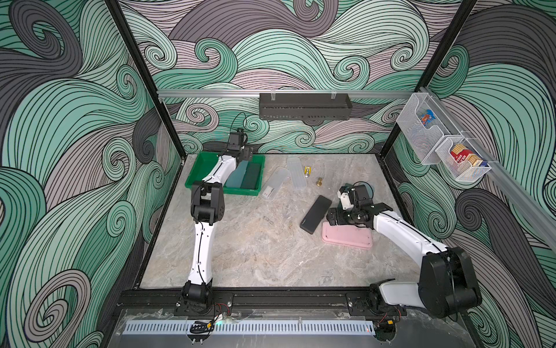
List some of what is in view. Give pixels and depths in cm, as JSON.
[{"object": "black pencil case", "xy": [313, 218], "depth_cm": 95.6}, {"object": "frosted clear pencil case", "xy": [277, 179], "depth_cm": 111.9}, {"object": "yellow small bottle", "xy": [307, 170], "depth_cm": 110.1}, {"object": "upright clear pencil case", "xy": [299, 180], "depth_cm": 110.7}]
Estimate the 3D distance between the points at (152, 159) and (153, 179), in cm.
9.2
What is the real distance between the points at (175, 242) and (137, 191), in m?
0.264
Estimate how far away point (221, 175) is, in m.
0.711
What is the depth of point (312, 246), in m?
0.890
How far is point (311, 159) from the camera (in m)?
1.224
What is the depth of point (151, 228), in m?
0.966
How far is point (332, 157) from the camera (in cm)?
123.7
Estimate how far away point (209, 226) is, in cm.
65.6
